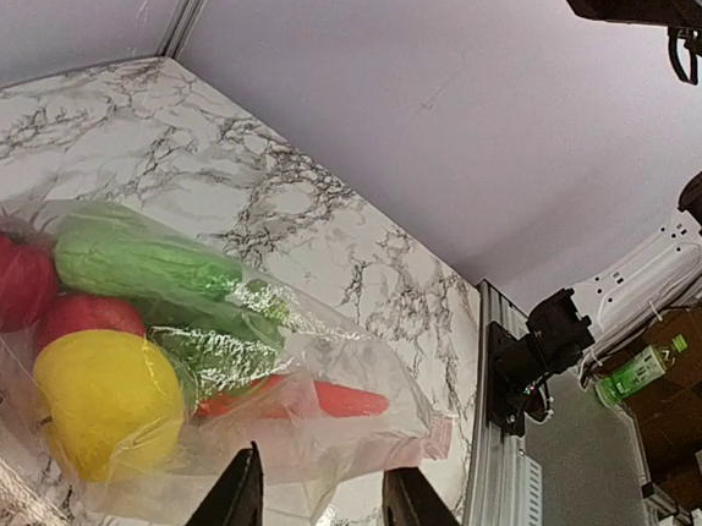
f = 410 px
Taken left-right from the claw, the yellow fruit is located 9.0 centimetres to the left.
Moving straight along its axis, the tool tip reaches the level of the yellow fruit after 5.3 centimetres.
